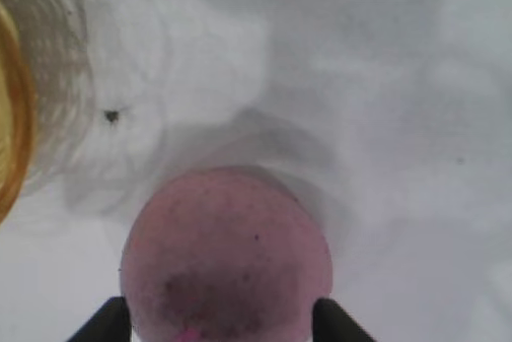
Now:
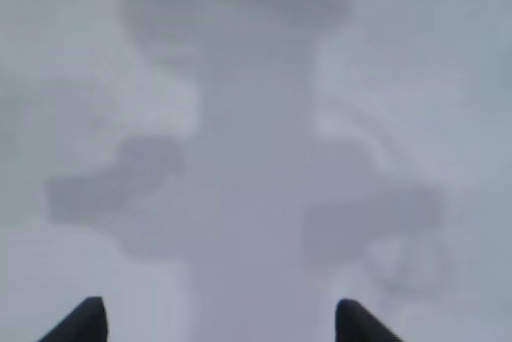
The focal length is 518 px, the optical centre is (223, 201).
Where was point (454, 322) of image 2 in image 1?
out of view
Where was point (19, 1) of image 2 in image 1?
out of view
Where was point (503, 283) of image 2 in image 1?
out of view
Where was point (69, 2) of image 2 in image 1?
out of view
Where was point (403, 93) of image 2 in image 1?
out of view
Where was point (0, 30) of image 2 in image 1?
out of view
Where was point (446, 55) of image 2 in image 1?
out of view
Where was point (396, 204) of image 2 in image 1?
out of view
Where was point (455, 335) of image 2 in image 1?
out of view
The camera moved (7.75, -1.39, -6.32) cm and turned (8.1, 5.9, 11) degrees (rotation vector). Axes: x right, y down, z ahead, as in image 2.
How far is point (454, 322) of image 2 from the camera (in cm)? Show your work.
Same point in image 1: out of view, so can't triangulate
Estimated depth: about 23.7 cm
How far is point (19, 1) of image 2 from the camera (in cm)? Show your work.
Same point in image 1: out of view, so can't triangulate
Estimated depth: about 20.7 cm
